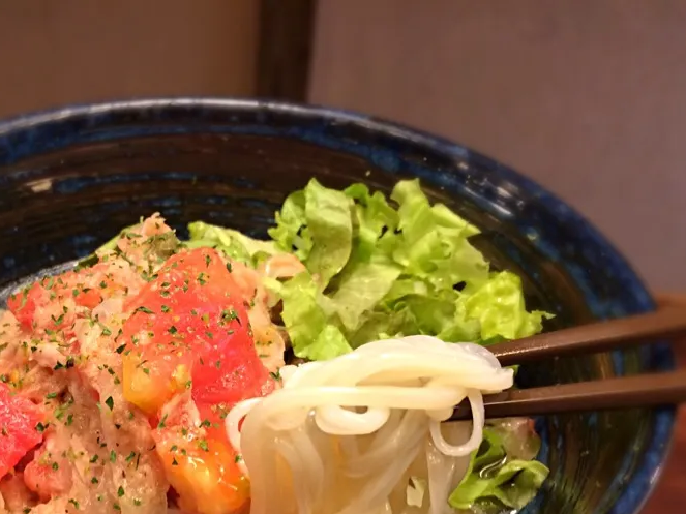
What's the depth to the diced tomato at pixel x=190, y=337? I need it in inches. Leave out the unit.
12.3
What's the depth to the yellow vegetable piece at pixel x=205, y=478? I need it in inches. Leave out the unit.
11.8
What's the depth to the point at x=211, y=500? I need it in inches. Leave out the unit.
11.8
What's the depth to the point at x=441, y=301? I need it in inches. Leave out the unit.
13.8
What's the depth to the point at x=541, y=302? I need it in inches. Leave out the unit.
13.7
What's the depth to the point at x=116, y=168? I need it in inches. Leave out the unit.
15.0
